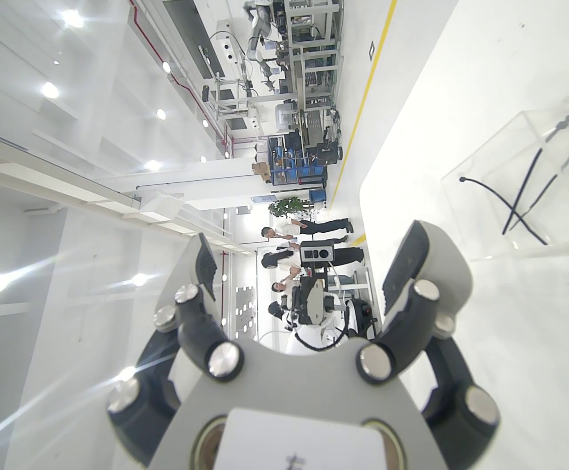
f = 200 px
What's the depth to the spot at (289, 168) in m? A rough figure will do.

5.1

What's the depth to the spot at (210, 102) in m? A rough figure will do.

3.7

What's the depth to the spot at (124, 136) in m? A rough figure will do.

4.2

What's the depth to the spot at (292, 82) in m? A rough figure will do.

3.7

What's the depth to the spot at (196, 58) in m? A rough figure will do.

5.2

